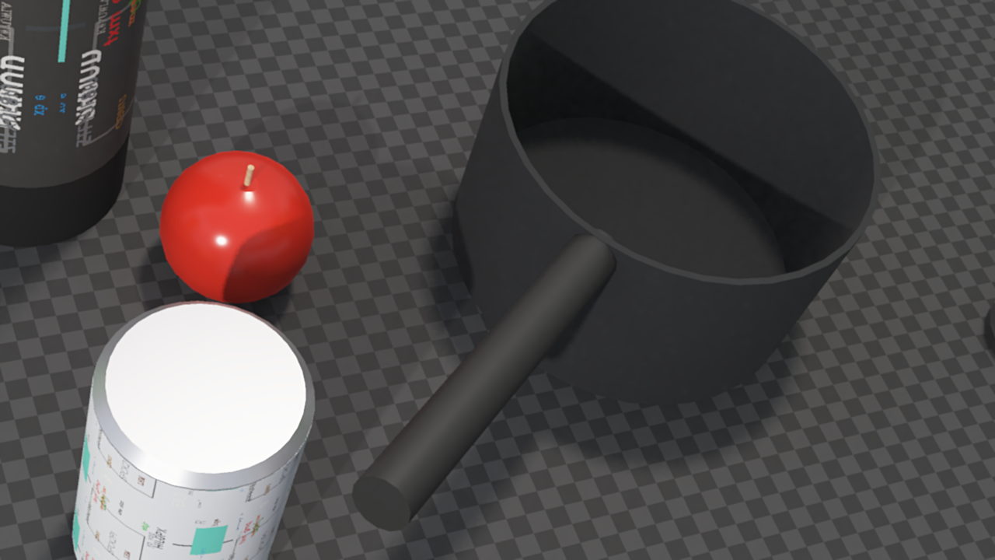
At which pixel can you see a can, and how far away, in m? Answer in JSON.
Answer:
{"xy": [191, 437], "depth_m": 0.560}

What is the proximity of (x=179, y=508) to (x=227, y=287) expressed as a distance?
0.494 feet

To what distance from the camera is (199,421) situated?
0.56 m

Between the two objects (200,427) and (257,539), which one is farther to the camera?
(257,539)

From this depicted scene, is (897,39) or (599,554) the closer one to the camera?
(599,554)

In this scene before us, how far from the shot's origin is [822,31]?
0.93 meters

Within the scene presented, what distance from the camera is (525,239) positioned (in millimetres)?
707

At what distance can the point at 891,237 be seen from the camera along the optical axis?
33.56 inches

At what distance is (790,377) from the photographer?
0.78 meters

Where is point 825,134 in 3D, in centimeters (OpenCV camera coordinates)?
(14.9, -6.6, 78.1)

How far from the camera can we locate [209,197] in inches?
27.10

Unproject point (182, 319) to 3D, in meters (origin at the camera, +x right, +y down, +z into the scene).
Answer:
(-0.107, 0.013, 0.586)

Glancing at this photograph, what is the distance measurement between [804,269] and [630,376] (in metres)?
0.09

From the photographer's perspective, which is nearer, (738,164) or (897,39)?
(738,164)

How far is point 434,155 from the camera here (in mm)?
807

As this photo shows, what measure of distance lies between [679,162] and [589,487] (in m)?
0.19

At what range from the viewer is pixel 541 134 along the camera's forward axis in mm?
826

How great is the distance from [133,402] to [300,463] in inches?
5.51
